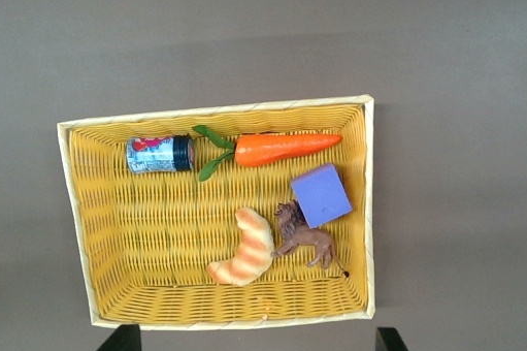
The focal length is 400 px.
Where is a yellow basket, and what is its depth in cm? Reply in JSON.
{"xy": [150, 229], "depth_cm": 57.4}
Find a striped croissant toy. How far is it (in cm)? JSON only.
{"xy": [253, 258], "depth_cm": 54.1}
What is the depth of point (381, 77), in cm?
53.5
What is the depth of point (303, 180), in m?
0.50
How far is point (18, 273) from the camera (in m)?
0.59
